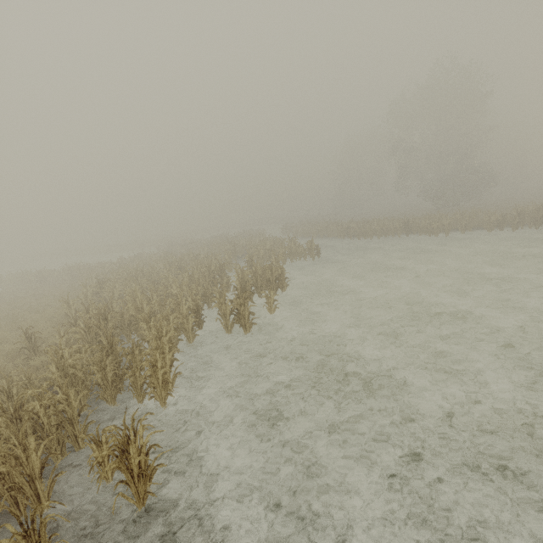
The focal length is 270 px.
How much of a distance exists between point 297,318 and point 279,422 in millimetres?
5754

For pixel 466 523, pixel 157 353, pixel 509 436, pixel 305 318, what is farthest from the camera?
pixel 305 318

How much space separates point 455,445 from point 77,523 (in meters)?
6.95

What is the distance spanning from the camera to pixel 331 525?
13.8ft

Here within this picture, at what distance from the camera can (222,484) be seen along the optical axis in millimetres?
5023

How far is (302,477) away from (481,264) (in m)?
16.1

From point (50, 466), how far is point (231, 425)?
3860 millimetres

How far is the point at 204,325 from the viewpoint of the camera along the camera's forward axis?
485 inches

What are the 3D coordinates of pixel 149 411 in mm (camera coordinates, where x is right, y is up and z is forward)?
(-3216, -3687, 7172)

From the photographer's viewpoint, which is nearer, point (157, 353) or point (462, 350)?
point (157, 353)

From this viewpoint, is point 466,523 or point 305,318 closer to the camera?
point 466,523

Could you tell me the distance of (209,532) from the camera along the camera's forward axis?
4293mm

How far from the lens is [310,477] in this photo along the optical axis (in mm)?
4980

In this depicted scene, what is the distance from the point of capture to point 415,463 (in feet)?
16.4

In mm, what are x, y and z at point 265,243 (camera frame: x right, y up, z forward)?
(-545, 2360, 23234)

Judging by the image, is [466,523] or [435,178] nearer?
[466,523]

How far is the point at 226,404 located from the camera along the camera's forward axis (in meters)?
7.11

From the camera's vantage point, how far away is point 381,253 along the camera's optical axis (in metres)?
21.5

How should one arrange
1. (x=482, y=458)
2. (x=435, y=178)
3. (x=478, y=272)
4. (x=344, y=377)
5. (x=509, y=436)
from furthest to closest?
(x=435, y=178), (x=478, y=272), (x=344, y=377), (x=509, y=436), (x=482, y=458)

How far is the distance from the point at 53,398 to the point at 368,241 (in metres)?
26.5

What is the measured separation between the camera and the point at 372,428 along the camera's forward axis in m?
5.85

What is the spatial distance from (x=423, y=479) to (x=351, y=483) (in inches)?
48.5
